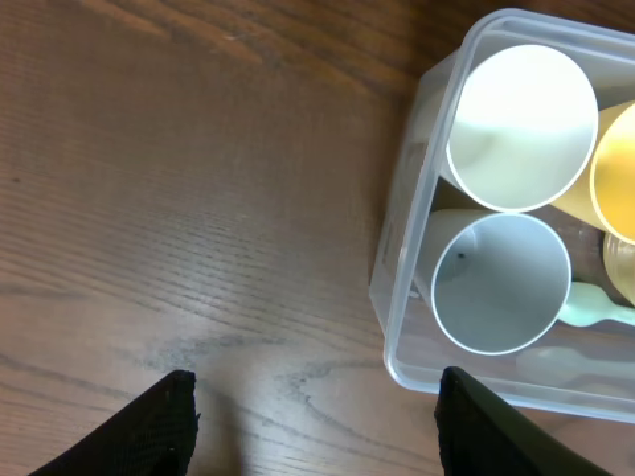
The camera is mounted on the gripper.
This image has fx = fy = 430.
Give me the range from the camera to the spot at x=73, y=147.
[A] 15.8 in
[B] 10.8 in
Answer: B
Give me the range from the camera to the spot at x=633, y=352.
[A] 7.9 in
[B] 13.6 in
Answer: B
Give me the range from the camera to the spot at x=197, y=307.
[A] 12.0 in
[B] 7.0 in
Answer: A
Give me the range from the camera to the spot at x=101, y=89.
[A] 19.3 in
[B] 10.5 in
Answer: B
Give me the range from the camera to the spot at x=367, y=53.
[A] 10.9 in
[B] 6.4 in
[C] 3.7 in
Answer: A
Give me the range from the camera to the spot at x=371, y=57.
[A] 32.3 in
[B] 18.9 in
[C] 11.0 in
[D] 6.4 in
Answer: C
